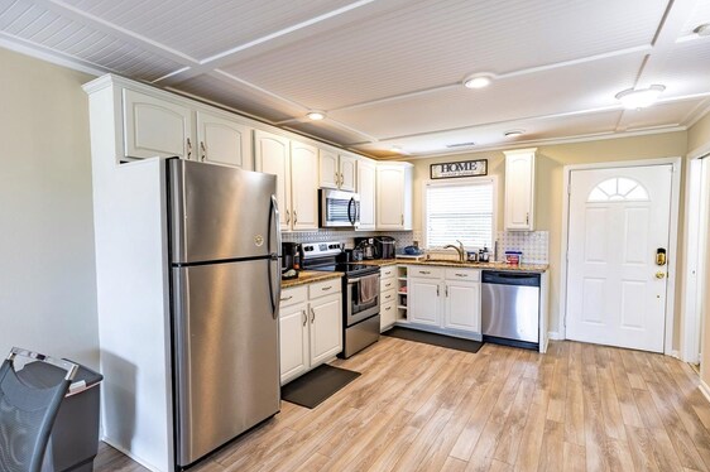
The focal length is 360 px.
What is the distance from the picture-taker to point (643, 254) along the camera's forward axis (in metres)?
3.82

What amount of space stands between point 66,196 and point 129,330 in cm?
89

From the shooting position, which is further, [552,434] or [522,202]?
[522,202]

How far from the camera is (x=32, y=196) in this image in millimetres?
2005

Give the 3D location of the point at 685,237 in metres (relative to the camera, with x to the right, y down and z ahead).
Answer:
(3.27, 0.02, 3.55)

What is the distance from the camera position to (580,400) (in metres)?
2.78

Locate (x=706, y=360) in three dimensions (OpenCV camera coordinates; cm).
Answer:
(280, 99, 284)

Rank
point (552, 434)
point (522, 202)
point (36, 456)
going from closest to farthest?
point (36, 456), point (552, 434), point (522, 202)

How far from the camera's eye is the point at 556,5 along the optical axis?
1652 mm

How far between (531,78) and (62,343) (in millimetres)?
3443

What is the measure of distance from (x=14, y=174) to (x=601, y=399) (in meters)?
4.21

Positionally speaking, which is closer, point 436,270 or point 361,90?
point 361,90

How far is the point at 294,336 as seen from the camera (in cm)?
301

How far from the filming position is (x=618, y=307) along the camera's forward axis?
3.94 metres

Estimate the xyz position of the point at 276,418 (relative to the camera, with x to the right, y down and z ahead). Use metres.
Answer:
(-0.57, 1.33, 2.58)

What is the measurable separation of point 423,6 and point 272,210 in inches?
58.2

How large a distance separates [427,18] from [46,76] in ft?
7.11

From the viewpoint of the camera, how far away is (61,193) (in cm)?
212

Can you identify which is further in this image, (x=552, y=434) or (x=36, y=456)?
(x=552, y=434)

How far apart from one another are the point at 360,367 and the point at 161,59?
9.65ft

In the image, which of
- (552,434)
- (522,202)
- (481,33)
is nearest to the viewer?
(481,33)

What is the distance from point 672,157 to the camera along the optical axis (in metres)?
3.67

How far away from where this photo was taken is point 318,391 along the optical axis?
297 centimetres
